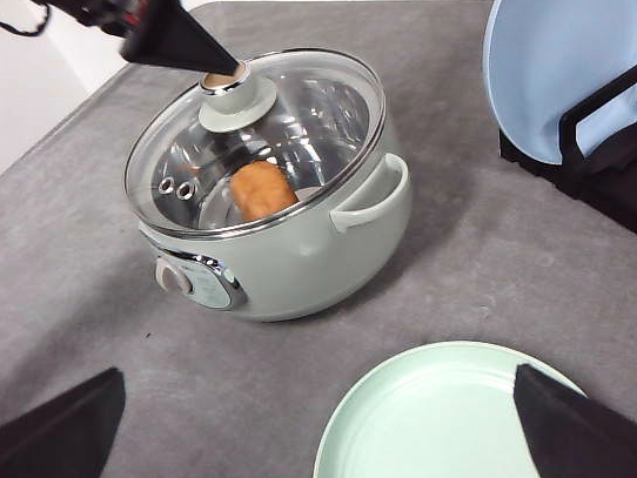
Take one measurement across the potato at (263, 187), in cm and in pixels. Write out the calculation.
Physical size ≈ 5.0 cm
Opposite edges: (235, 201), (285, 177)
Size in the image = √((285 - 235)² + (201 - 177)²) = 55 px
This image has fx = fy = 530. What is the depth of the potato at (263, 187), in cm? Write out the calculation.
Depth = focal length × physical size / size in the image = 530 × 5.0 / 55 = 48.2 cm
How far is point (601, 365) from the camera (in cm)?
38.7
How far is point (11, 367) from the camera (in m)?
0.567
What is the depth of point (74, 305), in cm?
59.9
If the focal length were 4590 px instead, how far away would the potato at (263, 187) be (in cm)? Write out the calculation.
Depth = focal length × physical size / size in the image = 4590 × 5.0 / 55 = 417.3 cm
